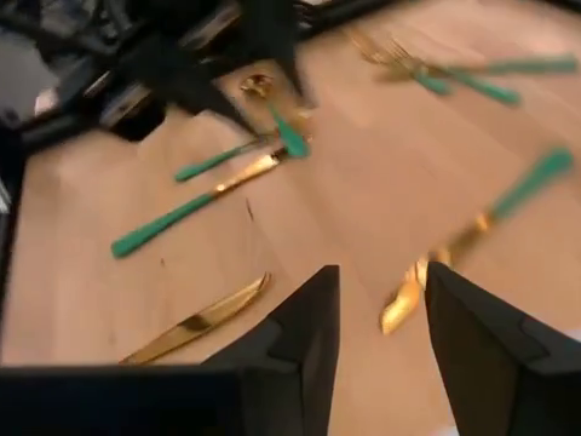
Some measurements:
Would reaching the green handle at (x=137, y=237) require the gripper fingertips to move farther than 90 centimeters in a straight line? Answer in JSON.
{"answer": false}
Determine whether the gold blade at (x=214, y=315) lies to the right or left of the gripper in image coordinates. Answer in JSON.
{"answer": "left"}
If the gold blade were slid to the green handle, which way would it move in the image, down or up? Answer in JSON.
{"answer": "up"}
